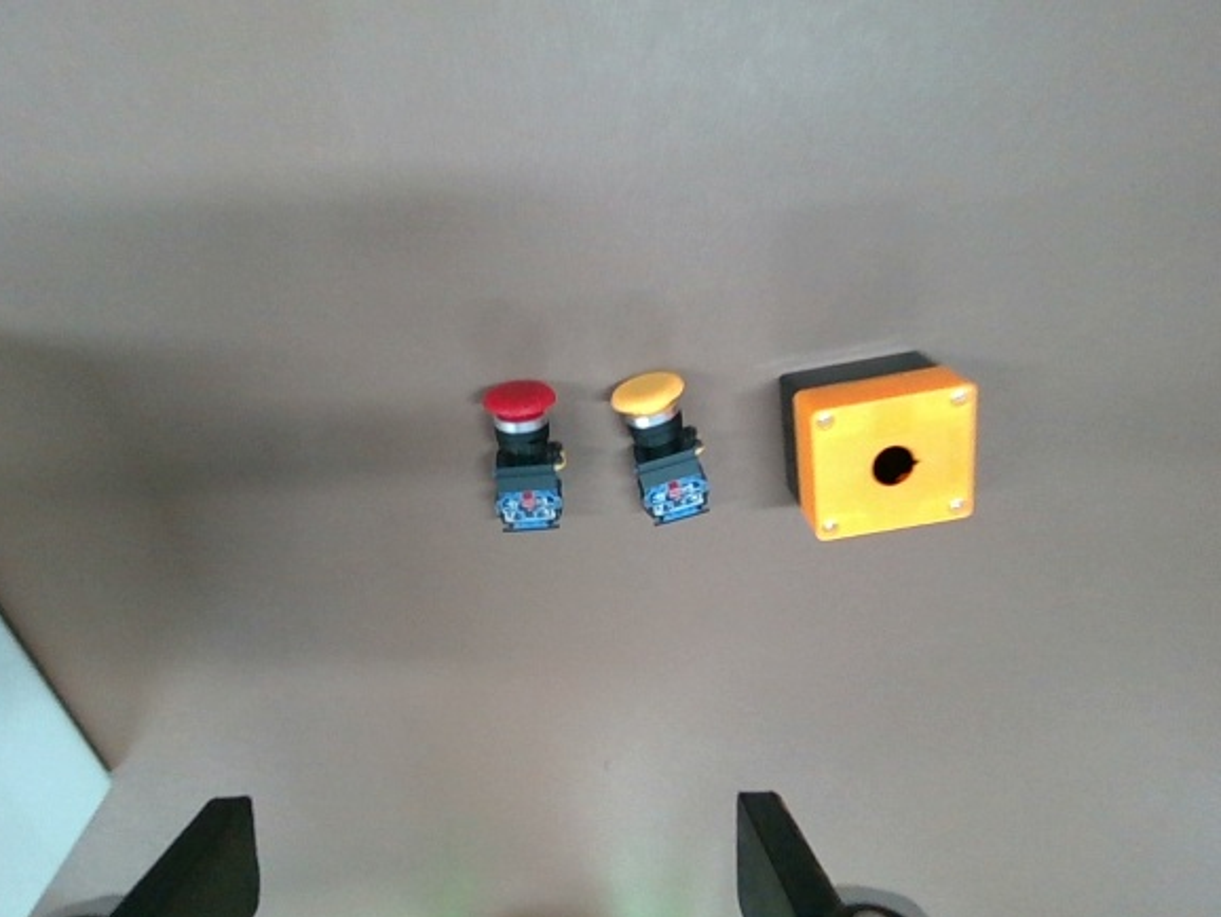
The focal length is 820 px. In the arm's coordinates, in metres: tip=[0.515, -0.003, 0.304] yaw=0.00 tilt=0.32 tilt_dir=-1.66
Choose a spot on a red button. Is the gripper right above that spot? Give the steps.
Red button: pixel (518, 400)
Going straight down, the gripper lands at: (537, 389)
Offset right in the image ≈ -0.009 m
Offset up in the image ≈ -0.004 m
Image right, in the arm's axes = (cos(yaw), sin(yaw)) = (cos(0.00), sin(0.00)) = (1.000, 0.000)
Image up, in the arm's axes = (-sin(yaw), cos(yaw)) = (0.000, 1.000)
Move = offset right * image right + offset up * image up = -0.009 * (1.000, 0.000) + (-0.004) * (0.000, 1.000) = (-0.009, -0.004) m
New position = tip + move = (0.515, -0.003) + (-0.009, -0.004) = (0.506, -0.007) m
Length of the move = sqrt((-0.009)^2 + (-0.004)^2) = 0.010 m
Lined up (within 0.02 m)? 0.010 < 0.02, so yes
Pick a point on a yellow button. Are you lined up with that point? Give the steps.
Yellow button: pixel (645, 391)
Going straight down, the gripper lands at: (537, 389)
Offset right in the image ≈ 0.056 m
Offset up in the image ≈ 0.000 m
Image right, in the arm's axes = (cos(yaw), sin(yaw)) = (cos(0.00), sin(0.00)) = (1.000, 0.000)
Image up, in the arm's axes = (-sin(yaw), cos(yaw)) = (0.000, 1.000)
Move = offset right * image right + offset up * image up = 0.056 * (1.000, 0.000) + 0.000 * (0.000, 1.000) = (0.056, 0.000) m
New position = tip + move = (0.515, -0.003) + (0.056, 0.000) = (0.571, -0.003) m
Length of the move = sqrt(0.056^2 + 0.000^2) = 0.056 m
Lined up (within 0.02 m)? 0.056 >= 0.02, so no
